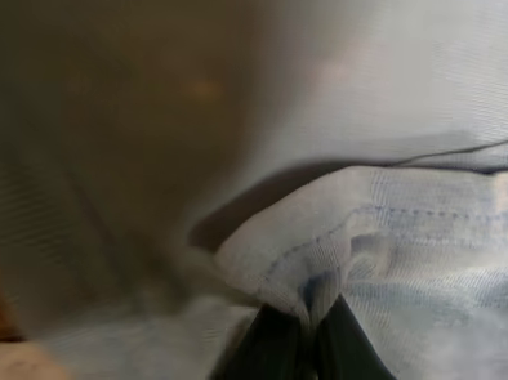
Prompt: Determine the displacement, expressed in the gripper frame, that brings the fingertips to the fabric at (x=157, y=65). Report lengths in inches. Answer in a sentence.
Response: The fingertips need to go 1.1 inches left, 2.0 inches up and 0.4 inches forward.

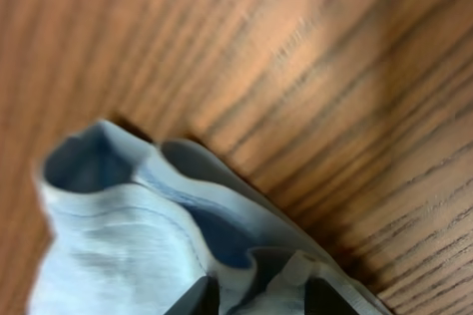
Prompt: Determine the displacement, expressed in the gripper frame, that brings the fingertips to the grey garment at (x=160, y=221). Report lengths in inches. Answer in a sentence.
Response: The fingertips need to go 1.2 inches left, 0.6 inches up and 0.5 inches forward.

